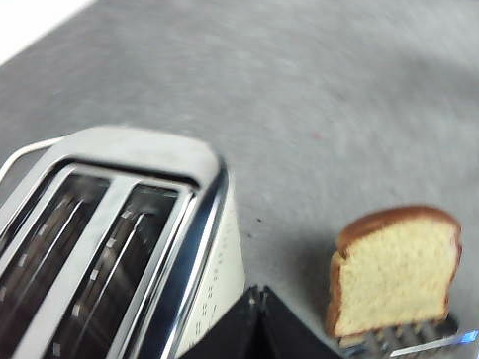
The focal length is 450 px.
Say the bread at (x=395, y=259) is blown leftward. Does it drift toward the middle or the edge of the image? Answer: the middle
From the camera's view, does putting your hand on the left side of the toaster at (x=105, y=268) and pushing move the toaster at (x=105, y=268) toward the bread at (x=395, y=259)? Answer: yes
What sign is the toaster at (x=105, y=268)'s horizontal offset from centre if leftward counts as positive, negative or positive? Answer: positive
